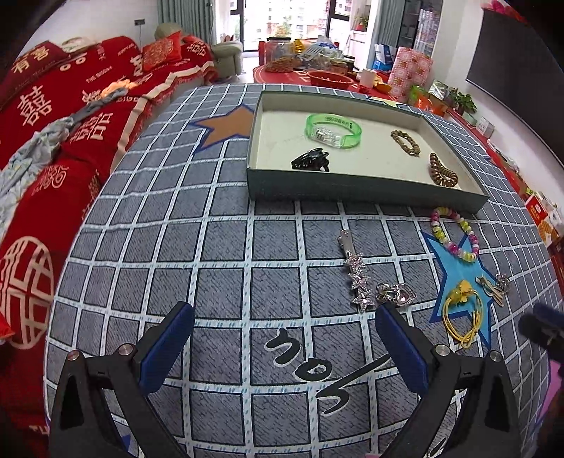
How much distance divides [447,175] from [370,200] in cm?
15.3

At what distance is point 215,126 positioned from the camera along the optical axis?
26.9 centimetres

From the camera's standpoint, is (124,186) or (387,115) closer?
(124,186)

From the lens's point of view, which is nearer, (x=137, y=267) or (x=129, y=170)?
(x=137, y=267)

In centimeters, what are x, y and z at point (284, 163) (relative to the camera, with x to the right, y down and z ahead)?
(0.0, -8.1, 21.8)

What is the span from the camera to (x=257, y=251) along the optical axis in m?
0.161

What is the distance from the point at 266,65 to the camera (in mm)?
876

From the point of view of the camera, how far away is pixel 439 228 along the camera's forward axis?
176 mm

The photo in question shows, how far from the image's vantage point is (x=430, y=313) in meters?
0.137

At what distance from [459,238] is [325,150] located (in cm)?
18.5

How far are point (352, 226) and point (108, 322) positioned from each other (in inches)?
8.62

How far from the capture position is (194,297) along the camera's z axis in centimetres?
13.8

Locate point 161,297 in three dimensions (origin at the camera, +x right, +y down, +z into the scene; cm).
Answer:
(-8.9, 4.1, 13.6)

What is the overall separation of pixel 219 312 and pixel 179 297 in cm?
3.2

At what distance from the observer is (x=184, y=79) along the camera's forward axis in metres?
1.110

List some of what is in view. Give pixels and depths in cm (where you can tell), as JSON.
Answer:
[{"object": "star hair clip", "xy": [355, 273], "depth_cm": 15.2}, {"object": "heart keyring", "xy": [396, 294]}, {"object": "shallow grey-green box", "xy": [352, 184], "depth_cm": 17.2}, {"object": "red-covered sofa", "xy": [65, 97]}, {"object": "cluttered red table", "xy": [282, 77], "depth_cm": 81.5}, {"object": "grey checked cloth", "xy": [211, 246], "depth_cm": 16.1}]

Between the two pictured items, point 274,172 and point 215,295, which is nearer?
point 215,295

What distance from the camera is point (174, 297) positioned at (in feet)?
0.450
